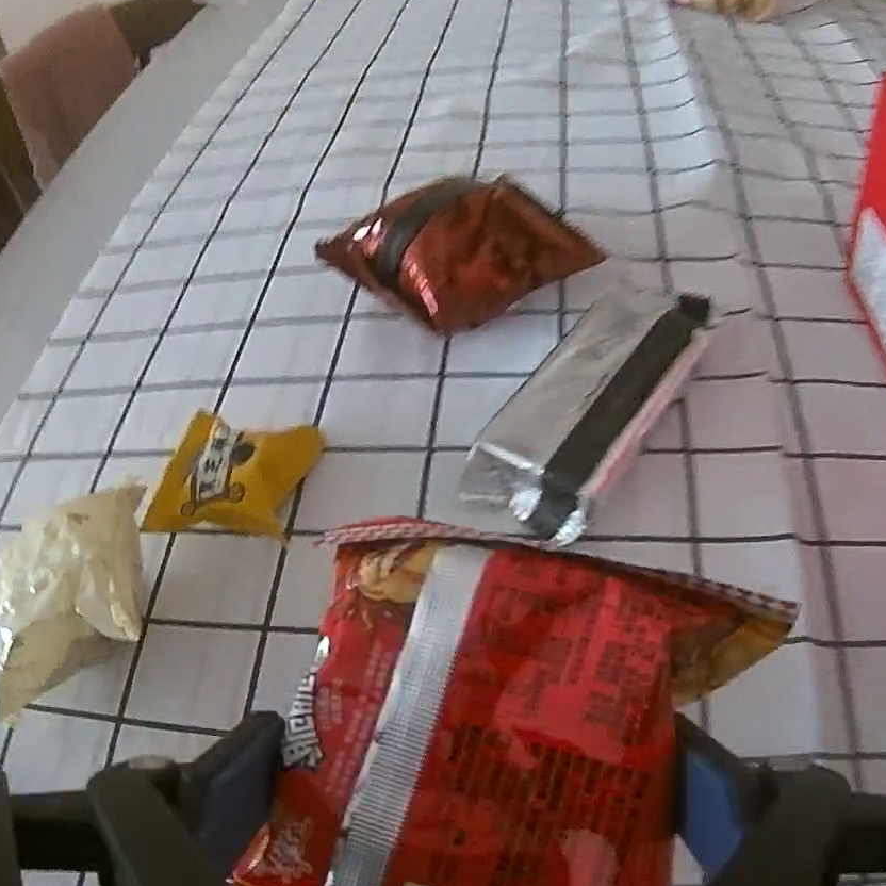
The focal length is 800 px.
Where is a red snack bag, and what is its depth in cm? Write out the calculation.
Location: (520, 649)
Edges: (297, 698), (671, 811)
Apparent span = sqrt((671 - 297)**2 + (811 - 698)**2) = 391 px
True span ~ 6.3 cm
Distance = focal length * true span / apparent span = 800 * 6.3 / 391 = 12.9 cm
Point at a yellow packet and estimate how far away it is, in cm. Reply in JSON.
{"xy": [234, 466], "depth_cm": 27.0}
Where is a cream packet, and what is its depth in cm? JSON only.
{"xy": [62, 585], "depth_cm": 22.6}
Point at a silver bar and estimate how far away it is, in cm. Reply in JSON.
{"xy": [584, 412], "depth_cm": 26.7}
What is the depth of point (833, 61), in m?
0.461
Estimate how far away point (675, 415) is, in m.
0.289
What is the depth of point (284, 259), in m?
0.372
